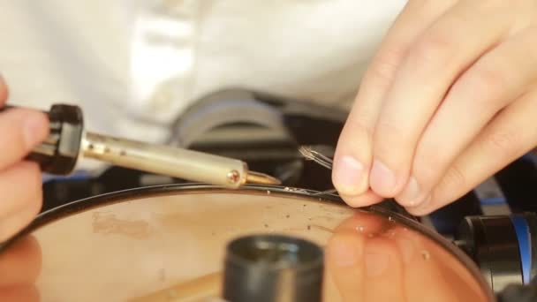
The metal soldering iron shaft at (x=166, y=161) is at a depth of 41 cm.
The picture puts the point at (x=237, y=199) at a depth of 46 cm.
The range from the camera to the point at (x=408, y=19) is 51 cm.
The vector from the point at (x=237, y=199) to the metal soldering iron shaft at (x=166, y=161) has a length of 6 cm.
